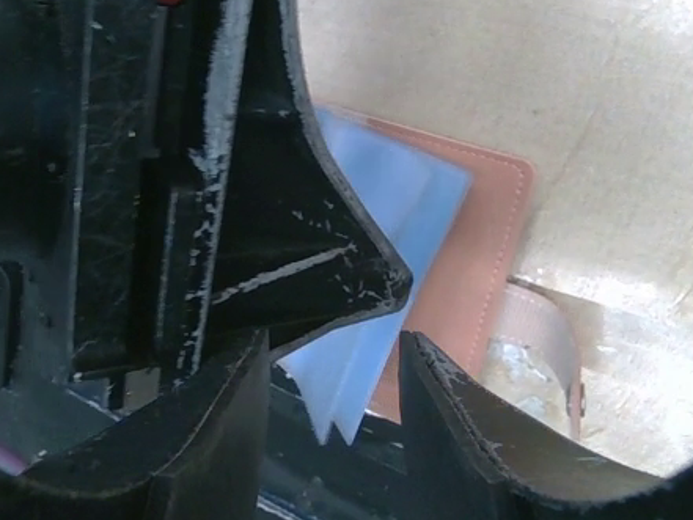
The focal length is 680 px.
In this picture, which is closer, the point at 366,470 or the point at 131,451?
the point at 131,451

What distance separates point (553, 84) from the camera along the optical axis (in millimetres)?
206

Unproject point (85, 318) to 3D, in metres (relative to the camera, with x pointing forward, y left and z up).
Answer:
(0.124, 0.047, -0.011)

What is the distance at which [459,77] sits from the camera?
218 mm

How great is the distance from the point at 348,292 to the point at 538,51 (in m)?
0.096

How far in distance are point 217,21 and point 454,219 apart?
131mm

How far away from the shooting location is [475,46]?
213mm

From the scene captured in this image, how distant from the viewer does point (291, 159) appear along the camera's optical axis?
0.150m

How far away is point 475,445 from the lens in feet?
0.273

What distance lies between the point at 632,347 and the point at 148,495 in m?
0.193

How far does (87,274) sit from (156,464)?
0.055m

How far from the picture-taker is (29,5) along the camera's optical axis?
0.371 ft

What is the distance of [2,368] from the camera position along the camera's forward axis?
0.336 metres

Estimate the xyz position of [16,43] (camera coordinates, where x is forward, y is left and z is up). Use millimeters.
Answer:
(110, 55, 36)

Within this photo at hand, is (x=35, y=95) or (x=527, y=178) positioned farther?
(x=527, y=178)

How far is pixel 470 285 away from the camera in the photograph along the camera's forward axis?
0.766 ft

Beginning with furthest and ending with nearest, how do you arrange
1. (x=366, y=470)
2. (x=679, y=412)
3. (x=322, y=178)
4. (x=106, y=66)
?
1. (x=366, y=470)
2. (x=679, y=412)
3. (x=322, y=178)
4. (x=106, y=66)

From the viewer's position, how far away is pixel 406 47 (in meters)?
0.223

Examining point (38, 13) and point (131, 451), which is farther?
point (38, 13)

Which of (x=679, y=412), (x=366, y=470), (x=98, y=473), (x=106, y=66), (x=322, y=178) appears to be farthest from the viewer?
(x=366, y=470)

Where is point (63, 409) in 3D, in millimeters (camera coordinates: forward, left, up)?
(334, 138, -73)

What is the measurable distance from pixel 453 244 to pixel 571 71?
0.066 metres

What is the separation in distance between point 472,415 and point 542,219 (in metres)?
0.136
